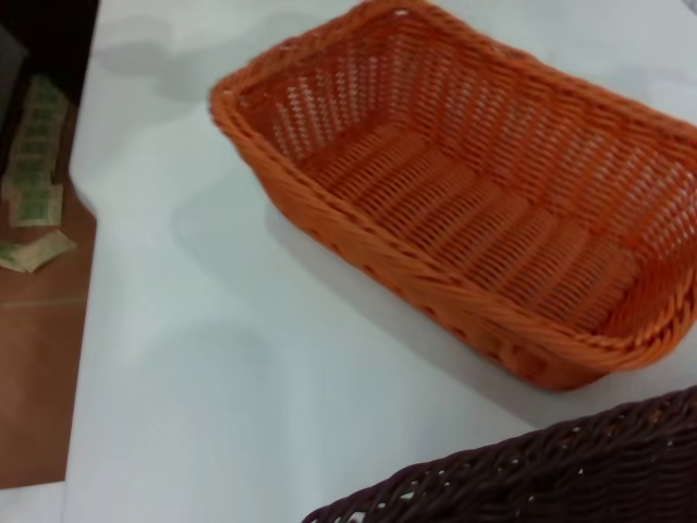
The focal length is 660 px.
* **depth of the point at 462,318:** 0.346 m
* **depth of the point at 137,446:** 0.336 m
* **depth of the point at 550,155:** 0.436 m
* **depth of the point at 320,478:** 0.328 m
